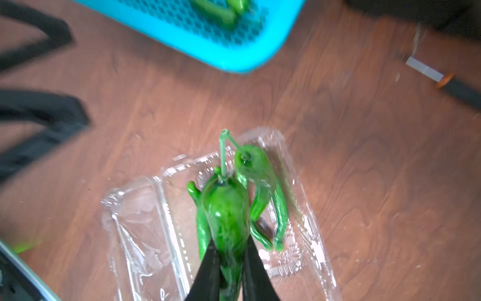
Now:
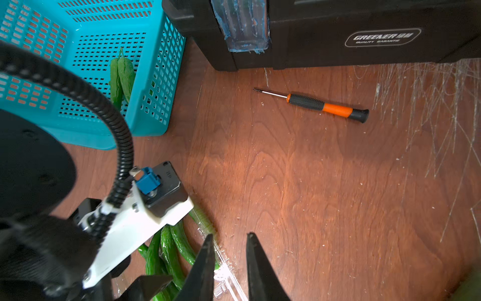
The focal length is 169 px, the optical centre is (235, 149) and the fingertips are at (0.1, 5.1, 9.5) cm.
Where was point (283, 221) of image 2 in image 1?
[376, 226]
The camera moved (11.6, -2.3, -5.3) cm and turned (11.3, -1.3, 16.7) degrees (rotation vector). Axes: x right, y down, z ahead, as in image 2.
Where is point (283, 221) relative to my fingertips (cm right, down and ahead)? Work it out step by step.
Match in image 1: (376, 226)
Lens distortion: small
Without the rotation = (376, 226) rotated by (-11.3, 1.3, -16.7) degrees = (420, 220)
Disparity in x = 420 - 283 = 137 px
Pixels from centre = 420 - 235 = 185 px
Depth = (focal length × move right - pixels from centre × move ahead) / disparity = (169 × 11.6 - 185 × (-5.3)) / 137 = (1960.4 - (-980.5)) / 137 = 2940.9 / 137 = 21.5 cm
Right of the camera ≈ 6.2 cm
Down from the camera ≈ 8.6 cm
Offset = (right, down, depth) - fingertips = (6.2, 8.6, 21.5) - (0.1, 5.1, 9.5) = (6.1, 3.5, 12.0) cm
Between the fingers? no
